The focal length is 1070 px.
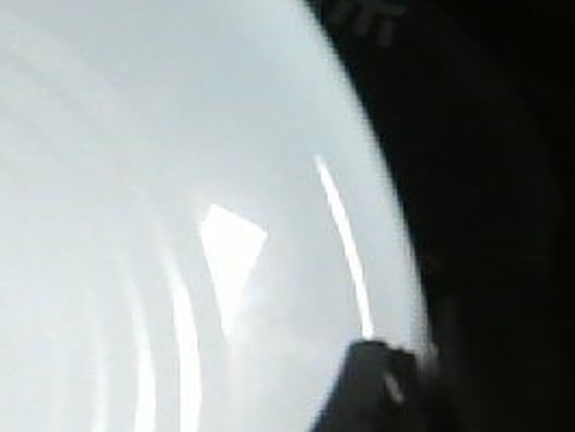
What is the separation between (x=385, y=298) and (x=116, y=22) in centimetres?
5.1

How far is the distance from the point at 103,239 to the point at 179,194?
0.039 ft

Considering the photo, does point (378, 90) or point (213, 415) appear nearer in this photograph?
point (213, 415)

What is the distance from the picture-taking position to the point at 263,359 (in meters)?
0.140

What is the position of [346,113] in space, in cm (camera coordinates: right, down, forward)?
(0.7, -1.2, 13.0)

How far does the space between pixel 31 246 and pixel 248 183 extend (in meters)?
0.031

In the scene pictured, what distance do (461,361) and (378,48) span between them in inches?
4.21

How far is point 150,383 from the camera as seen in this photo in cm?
14.5

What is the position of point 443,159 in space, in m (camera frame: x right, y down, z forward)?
(0.029, -0.010, 0.199)

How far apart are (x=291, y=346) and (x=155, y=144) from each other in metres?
0.032

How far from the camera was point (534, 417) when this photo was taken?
0.093 meters

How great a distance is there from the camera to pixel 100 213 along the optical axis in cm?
14.6

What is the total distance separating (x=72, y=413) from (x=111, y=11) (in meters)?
0.053

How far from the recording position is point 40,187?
0.147 m

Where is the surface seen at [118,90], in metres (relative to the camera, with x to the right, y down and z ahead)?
(-0.022, -0.017, 0.144)

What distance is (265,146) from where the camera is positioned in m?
0.137

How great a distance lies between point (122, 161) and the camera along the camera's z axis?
144 millimetres

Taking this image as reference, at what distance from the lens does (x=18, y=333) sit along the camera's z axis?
0.148 m

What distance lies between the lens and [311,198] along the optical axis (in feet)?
0.441
